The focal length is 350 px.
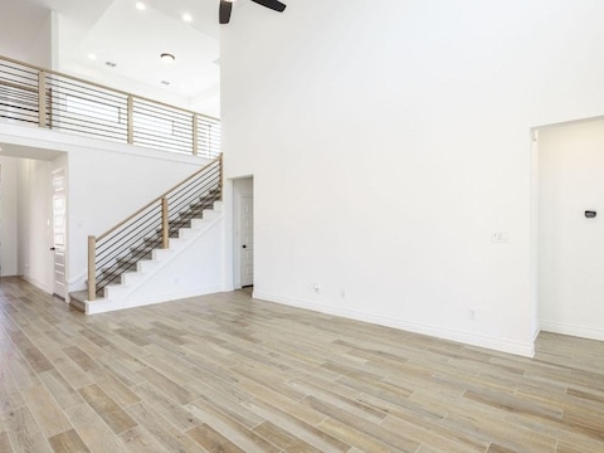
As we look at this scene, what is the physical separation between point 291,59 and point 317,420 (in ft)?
16.8

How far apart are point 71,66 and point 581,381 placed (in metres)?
11.8

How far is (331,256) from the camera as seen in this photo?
5.09 metres

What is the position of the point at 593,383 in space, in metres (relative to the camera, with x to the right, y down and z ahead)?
(2.44, 1.31, 2.94)

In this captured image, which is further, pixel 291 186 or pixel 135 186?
pixel 135 186

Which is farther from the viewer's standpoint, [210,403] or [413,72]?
[413,72]

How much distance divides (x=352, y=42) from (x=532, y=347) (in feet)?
14.1

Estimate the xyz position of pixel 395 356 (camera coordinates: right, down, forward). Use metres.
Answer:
(0.94, 1.31, 3.49)

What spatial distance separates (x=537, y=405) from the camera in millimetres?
2580

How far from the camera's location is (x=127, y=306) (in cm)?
542

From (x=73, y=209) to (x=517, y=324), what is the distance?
6.78 meters

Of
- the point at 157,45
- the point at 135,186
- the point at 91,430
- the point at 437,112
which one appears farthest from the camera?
the point at 157,45

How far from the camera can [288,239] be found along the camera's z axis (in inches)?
223

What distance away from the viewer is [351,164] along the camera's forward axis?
4.82 meters

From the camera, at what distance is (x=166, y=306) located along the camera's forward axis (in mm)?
5506

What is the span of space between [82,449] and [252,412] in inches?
40.6

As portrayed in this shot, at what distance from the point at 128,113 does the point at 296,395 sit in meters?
6.30

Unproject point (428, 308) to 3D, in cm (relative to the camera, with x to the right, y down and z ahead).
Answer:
(150, 98, 415)

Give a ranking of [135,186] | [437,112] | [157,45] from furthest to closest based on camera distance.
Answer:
[157,45], [135,186], [437,112]

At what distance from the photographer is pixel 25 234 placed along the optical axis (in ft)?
27.5

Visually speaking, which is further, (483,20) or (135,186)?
(135,186)

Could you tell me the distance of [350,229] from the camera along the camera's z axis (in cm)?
485

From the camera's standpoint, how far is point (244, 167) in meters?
6.33
